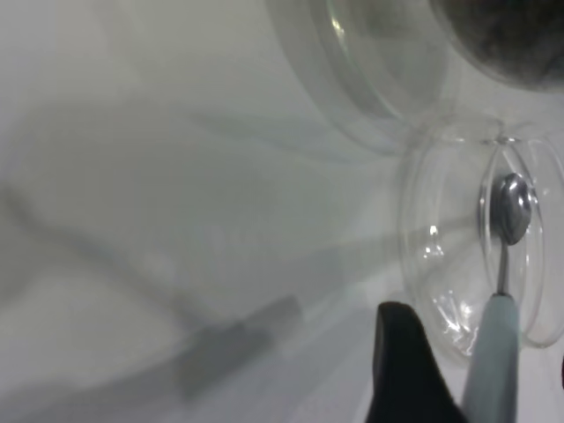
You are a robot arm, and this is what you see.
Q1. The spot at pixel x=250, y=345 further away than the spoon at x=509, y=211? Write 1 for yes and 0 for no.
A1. 0

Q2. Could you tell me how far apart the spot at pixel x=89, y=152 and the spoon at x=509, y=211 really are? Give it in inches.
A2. It comes to 6.8 in.

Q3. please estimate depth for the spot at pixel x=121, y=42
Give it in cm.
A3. Approximately 11.8 cm.

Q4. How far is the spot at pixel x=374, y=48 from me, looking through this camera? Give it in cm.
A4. 17.6 cm from the camera.

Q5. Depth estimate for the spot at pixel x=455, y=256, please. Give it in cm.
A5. The camera is 19.5 cm from the spot at pixel x=455, y=256.

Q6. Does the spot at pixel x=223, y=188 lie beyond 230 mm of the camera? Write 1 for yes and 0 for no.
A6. 0

